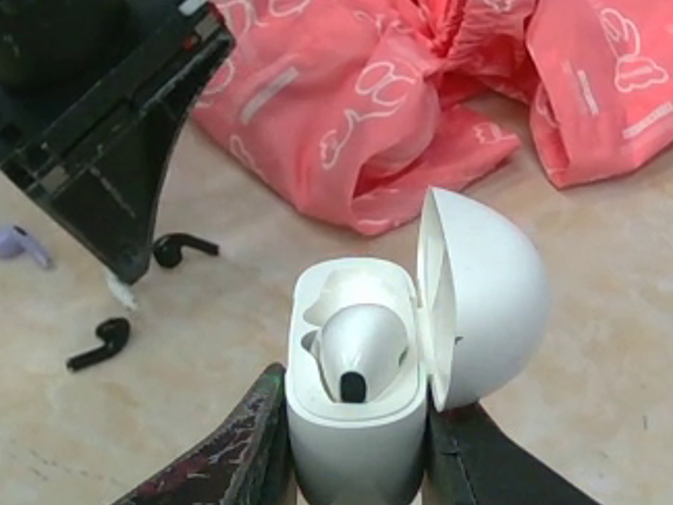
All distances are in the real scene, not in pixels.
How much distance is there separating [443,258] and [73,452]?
258 mm

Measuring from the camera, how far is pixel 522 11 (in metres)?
0.464

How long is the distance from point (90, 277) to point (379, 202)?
15.1 cm

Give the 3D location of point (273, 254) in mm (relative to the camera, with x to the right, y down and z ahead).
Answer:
(-32, 1, 422)

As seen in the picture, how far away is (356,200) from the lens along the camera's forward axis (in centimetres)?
43.0

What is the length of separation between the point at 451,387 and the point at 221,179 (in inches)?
14.50

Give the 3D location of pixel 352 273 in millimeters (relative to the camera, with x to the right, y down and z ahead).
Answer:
(3, 4, 137)

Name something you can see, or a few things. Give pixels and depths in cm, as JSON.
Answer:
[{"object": "white charging case", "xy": [354, 443], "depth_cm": 10.9}]

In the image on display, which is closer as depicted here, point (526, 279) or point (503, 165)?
point (526, 279)

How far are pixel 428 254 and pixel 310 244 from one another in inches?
11.97

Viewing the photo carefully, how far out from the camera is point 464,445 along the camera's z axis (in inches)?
4.06

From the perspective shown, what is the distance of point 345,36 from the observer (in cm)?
44.8

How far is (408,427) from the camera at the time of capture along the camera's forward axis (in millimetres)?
110

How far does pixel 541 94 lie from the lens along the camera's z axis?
484 mm

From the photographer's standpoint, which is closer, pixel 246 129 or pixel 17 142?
pixel 17 142

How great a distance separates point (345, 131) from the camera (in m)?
0.416

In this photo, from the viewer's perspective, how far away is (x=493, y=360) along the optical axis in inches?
4.27
